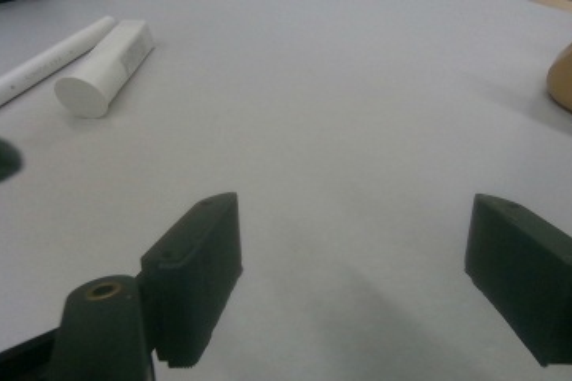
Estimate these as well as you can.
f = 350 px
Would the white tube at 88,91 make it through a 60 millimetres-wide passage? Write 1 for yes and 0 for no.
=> 1
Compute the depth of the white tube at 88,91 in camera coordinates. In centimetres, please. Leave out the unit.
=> 19.3
